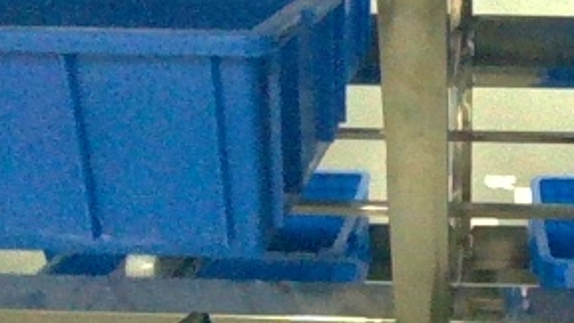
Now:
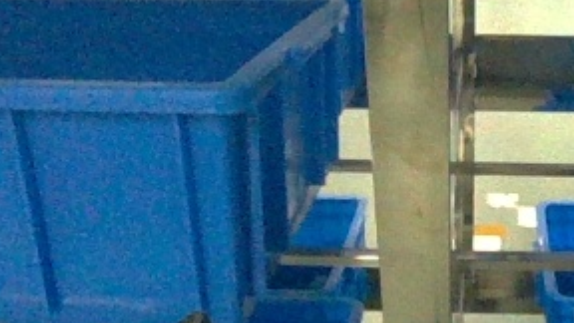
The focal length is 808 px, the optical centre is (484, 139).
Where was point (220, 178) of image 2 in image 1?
[246, 115]
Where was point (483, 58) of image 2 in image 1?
[480, 37]
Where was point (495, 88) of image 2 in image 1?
[491, 66]
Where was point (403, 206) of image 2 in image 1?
[408, 127]
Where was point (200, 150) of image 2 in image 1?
[229, 90]
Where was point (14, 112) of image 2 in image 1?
[63, 55]
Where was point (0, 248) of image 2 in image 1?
[51, 179]
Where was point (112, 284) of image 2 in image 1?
[149, 212]
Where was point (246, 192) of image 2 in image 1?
[267, 130]
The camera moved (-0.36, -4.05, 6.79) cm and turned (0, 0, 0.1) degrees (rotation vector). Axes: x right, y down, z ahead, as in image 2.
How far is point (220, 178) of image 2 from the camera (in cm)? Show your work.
In image 1: (246, 115)
Lens distortion: small
Without the rotation = (246, 115) rotated by (0, 0, -0.1) degrees = (246, 115)
Shift in y = 115 - 178 = -63 px
Pixels from centre = 115 - 139 = -24 px
Depth = (focal length * move down - pixels from centre * move ahead) / shift = (808 * (-4.05) - (-24) * 6.79) / (-63) = (-3272.4 - (-162.96)) / (-63) = -3109.44 / (-63) = 49.4 cm
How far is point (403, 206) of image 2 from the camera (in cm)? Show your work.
In image 1: (408, 127)
Lens distortion: small
Without the rotation = (408, 127) rotated by (0, 0, -0.1) degrees = (408, 127)
Shift in y = 127 - 206 = -79 px
Pixels from centre = 127 - 139 = -12 px
Depth = (focal length * move down - pixels from centre * move ahead) / shift = (808 * (-4.05) - (-12) * 6.79) / (-79) = (-3272.4 - (-81.48)) / (-79) = -3190.92 / (-79) = 40.4 cm
